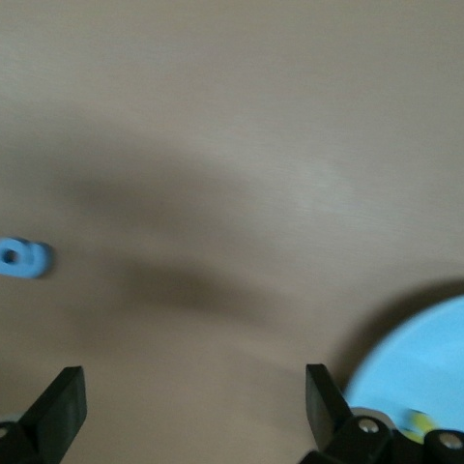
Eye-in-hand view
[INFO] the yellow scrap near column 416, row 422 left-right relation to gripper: Right
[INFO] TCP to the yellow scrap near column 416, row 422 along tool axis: 0.065 metres
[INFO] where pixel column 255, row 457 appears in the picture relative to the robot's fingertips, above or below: Below
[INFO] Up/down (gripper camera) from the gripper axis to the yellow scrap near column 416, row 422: Down
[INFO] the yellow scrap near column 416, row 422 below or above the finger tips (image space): Below
